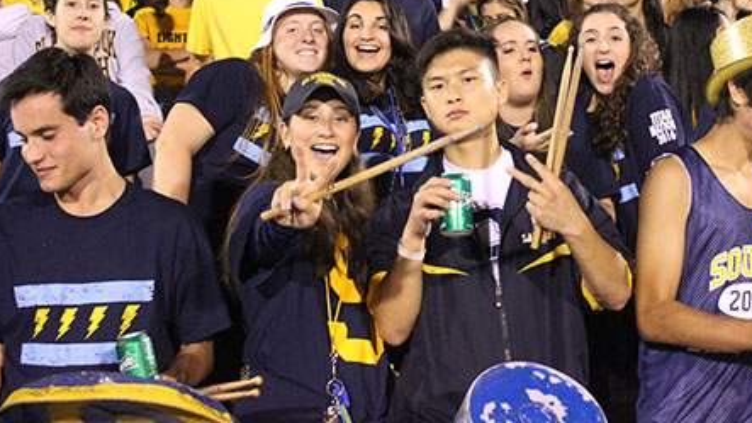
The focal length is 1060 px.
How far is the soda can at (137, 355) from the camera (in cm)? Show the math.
Opposite edges: (139, 331), (139, 377)
Physical size ≈ 11.2 cm
Apparent size = 377 − 331 = 46 px
Depth = focal length × physical size ÷ apparent size = 1060 × 11.2 ÷ 46 = 258.1 cm
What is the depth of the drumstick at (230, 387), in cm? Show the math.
Opposite edges: (198, 392), (262, 378)
Physical size ≈ 15.6 cm
Apparent size = √((262 − 198)² + (392 − 378)²) = 66 px
Depth = focal length × physical size ÷ apparent size = 1060 × 15.6 ÷ 66 = 250.5 cm
